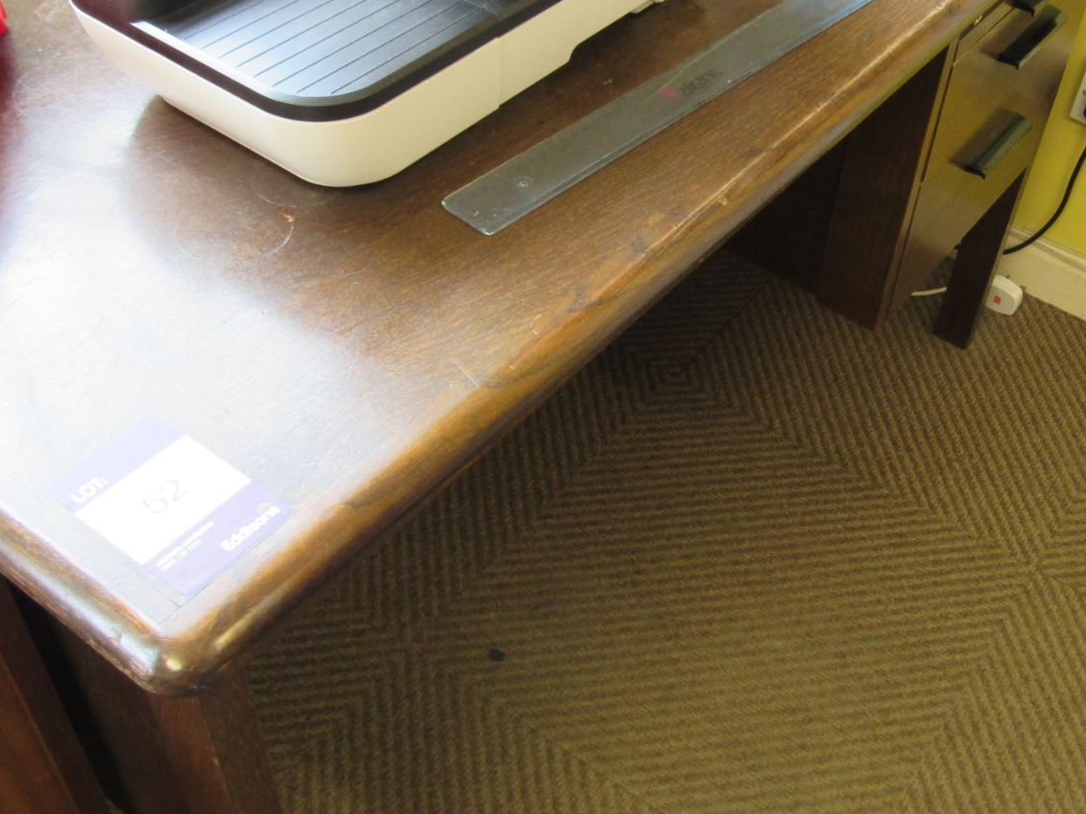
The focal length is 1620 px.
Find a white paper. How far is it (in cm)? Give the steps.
Location: (163, 499)
Edge pixels: (99, 533), (236, 467)
Apparent span = sqrt((236 - 99)^2 + (533 - 467)^2) = 152 px
True span: about 8.8 cm
Distance = focal length * true span / apparent span = 1620 * 8.8 / 152 = 93.8 cm
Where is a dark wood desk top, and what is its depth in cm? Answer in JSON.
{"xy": [378, 274], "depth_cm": 107.4}
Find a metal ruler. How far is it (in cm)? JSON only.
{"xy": [656, 106], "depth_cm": 119.5}
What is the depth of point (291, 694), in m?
1.682
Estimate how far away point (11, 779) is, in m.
1.150
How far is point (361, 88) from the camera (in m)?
1.059
